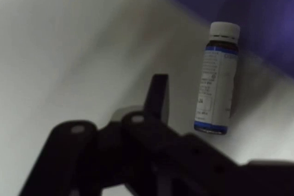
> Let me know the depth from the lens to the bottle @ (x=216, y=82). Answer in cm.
23.3 centimeters
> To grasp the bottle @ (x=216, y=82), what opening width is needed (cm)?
2.3 centimeters
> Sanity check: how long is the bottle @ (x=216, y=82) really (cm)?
7.8 centimeters
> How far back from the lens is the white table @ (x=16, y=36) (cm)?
25.3 centimeters
